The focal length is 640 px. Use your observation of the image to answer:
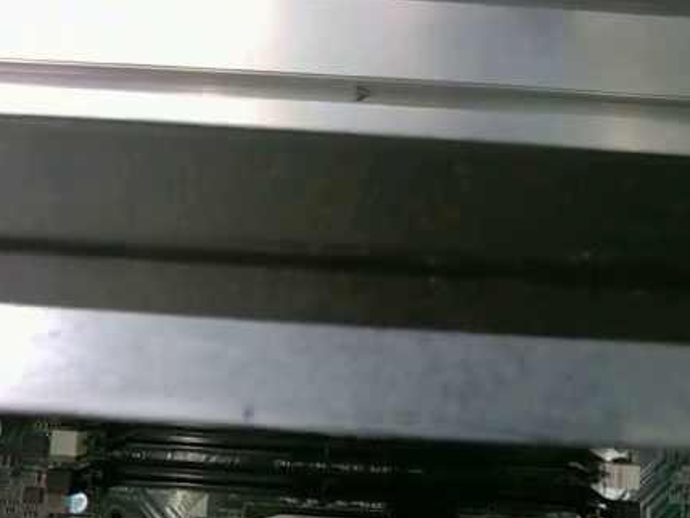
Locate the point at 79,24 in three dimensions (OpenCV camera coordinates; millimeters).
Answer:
(-94, -83, 230)

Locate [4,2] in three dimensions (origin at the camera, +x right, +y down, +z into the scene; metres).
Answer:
(-0.120, -0.091, 0.231)

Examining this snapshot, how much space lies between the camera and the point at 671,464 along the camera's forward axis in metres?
0.18

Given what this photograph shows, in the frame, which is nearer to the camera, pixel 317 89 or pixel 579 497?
pixel 579 497

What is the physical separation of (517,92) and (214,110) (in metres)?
0.11

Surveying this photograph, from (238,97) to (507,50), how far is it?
0.10 metres

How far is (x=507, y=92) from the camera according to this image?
224 mm

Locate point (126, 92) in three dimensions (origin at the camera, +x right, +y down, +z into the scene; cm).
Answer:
(-7.7, -5.9, 22.9)

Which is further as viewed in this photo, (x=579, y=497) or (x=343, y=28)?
(x=343, y=28)

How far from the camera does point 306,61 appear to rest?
0.23 m

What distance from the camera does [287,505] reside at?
18.1 centimetres

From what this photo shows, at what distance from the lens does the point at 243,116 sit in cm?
22.6

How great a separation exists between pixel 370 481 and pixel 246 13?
0.16 metres

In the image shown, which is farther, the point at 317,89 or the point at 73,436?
the point at 317,89

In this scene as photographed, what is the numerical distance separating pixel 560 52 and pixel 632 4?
0.03 metres

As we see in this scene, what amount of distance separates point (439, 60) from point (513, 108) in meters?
0.03

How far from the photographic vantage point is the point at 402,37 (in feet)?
0.74

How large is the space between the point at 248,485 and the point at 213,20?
6.19 inches

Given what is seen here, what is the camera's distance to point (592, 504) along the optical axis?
0.17 metres

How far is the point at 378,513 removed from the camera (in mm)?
180

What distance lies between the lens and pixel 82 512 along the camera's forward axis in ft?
0.60
